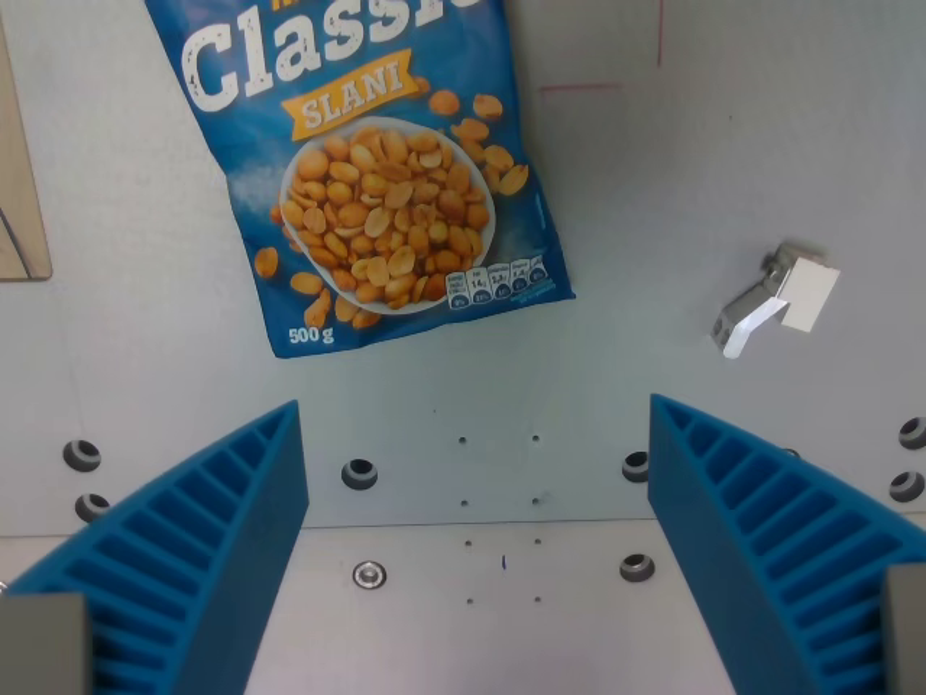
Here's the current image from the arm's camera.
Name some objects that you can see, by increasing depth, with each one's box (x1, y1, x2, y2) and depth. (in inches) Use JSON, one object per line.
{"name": "blue peanut bag", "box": [146, 0, 573, 358], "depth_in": 14.0}
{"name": "metal bracket", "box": [712, 243, 839, 359], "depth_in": 15.0}
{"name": "wooden board", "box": [0, 23, 52, 281], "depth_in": 15.7}

